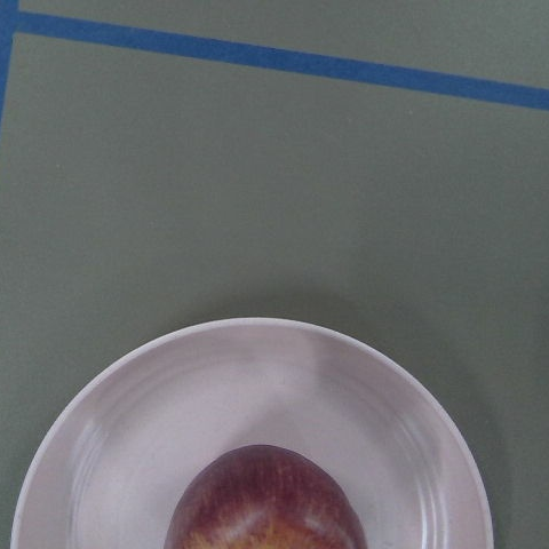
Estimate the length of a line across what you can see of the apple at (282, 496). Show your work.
Real span ≈ 6.6 cm
Edge pixels: (183, 496), (345, 496)
Span in the image = 345 − 183 = 162 px
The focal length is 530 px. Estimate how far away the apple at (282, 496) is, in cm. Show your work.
Distance from the camera = focal length × real span / span in the image = 530 × 6.6 / 162 = 21.6 cm
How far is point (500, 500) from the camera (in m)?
0.251
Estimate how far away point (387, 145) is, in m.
0.248
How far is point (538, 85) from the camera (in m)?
0.250
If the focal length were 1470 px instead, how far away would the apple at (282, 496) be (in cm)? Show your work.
Distance from the camera = focal length × real span / span in the image = 1470 × 6.6 / 162 = 59.9 cm
